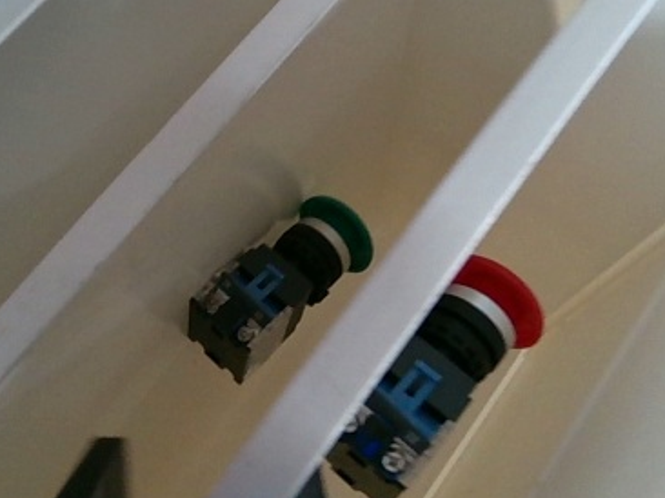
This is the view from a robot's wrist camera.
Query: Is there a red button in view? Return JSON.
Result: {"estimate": true}
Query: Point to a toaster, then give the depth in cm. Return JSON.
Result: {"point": null, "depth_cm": null}
